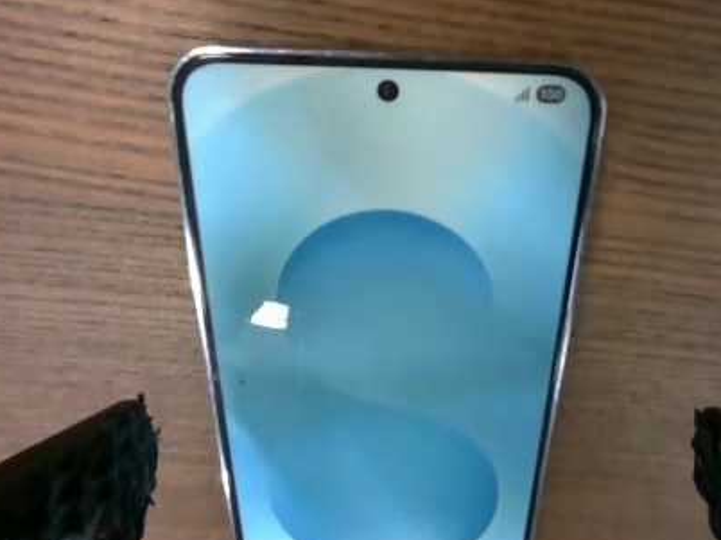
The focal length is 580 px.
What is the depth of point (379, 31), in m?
0.096
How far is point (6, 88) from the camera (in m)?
0.098
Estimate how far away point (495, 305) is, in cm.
11.2
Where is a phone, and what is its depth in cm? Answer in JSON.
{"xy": [390, 173], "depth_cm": 9.9}
